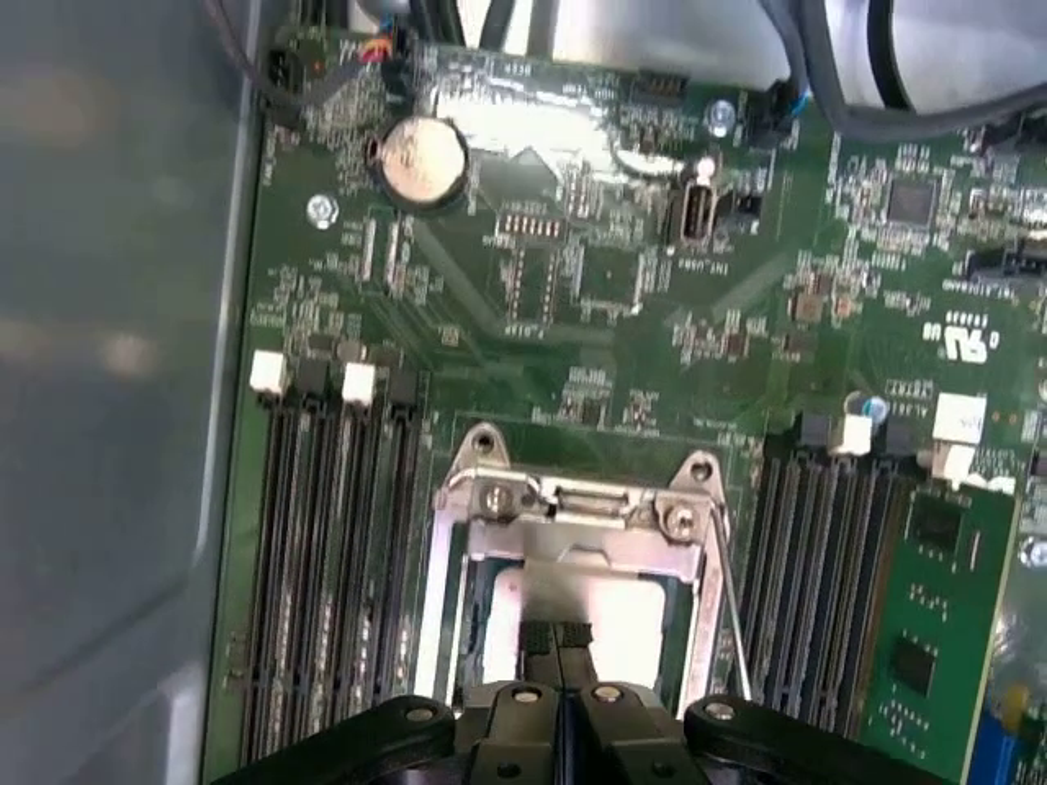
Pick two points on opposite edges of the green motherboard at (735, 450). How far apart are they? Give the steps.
Physical size ≈ 20.4 cm
Edges: (239, 406), (1026, 476)
Size in pixels = √((1026 - 239)² + (476 - 406)²) = 790 px
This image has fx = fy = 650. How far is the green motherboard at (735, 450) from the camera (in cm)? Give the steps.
Depth = focal length · physical size / size in pixels = 650 · 20.4 / 790 = 16.8 cm
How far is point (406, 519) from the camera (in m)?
0.163
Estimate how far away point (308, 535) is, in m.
0.162
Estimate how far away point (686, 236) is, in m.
0.150
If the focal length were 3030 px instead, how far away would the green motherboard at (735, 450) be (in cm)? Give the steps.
Depth = focal length · physical size / size in pixels = 3030 · 20.4 / 790 = 78.2 cm
